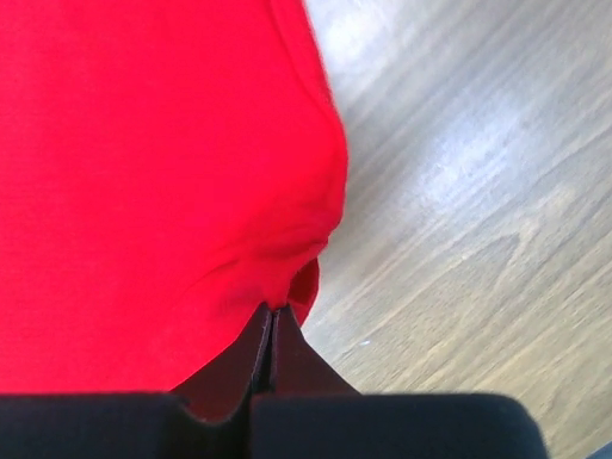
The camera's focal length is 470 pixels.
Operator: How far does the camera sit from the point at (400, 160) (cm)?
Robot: Around 19.9cm
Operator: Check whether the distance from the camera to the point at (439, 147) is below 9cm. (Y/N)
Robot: N
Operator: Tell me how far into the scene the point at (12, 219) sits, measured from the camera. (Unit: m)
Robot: Around 0.204m
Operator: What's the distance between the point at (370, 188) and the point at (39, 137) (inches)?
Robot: Around 5.6in
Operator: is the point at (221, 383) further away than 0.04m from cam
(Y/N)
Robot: Y
